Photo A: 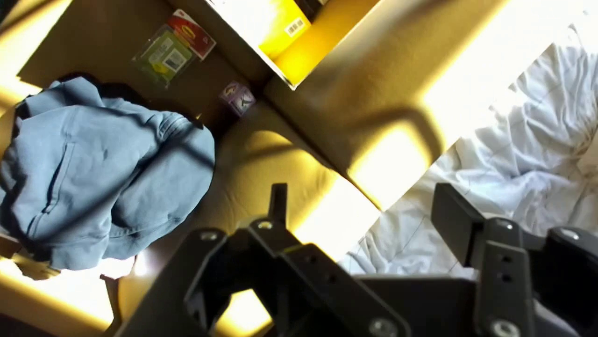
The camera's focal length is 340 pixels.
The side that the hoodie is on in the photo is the left.
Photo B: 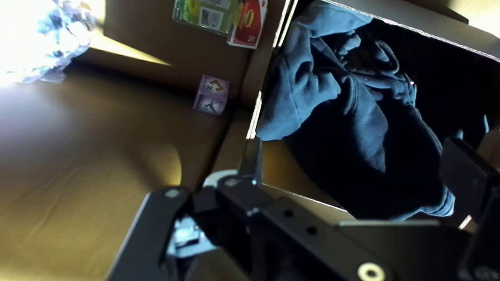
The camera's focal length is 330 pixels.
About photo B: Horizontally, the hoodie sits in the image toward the right.
